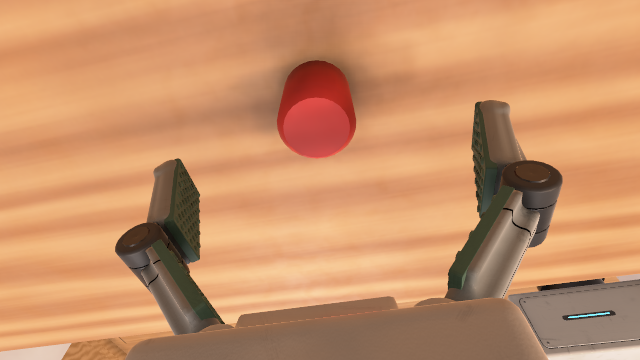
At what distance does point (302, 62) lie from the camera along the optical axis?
202 millimetres

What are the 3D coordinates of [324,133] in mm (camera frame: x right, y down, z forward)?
(2, -25, 176)

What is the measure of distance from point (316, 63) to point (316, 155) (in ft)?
0.190

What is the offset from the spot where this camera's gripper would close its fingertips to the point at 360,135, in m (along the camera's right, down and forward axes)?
(0.027, -0.019, 0.075)

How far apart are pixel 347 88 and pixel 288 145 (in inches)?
1.91

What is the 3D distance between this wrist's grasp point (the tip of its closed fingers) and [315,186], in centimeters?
10.5

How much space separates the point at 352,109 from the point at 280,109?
0.126 ft

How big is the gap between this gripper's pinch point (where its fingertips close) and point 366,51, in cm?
8.1

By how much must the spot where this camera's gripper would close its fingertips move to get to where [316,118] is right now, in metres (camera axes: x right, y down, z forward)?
(-0.004, -0.019, 0.013)

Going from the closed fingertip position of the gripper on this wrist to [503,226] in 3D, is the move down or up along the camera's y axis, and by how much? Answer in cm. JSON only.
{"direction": "down", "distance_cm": 2.6}

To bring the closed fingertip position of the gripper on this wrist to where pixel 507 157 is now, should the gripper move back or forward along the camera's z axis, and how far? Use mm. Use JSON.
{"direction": "back", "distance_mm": 51}

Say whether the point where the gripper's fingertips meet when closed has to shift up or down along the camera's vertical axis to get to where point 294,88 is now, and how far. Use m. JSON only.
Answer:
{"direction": "up", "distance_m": 0.035}

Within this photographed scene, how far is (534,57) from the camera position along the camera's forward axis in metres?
0.201

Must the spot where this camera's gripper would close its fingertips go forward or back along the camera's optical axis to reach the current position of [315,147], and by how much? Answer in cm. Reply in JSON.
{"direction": "forward", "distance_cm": 2.3}

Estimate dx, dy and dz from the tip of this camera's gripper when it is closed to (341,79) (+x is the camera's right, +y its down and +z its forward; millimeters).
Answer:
(10, -46, 32)

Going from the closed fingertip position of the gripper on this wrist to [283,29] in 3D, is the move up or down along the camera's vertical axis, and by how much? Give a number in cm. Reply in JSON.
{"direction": "up", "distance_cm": 7.5}

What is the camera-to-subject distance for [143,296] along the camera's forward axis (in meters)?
0.349

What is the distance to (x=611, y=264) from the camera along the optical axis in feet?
1.056

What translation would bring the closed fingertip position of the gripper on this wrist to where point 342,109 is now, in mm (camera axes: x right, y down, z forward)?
(9, -23, 10)

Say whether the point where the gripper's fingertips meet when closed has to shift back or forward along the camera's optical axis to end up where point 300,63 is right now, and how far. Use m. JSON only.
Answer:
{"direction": "forward", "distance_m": 0.045}
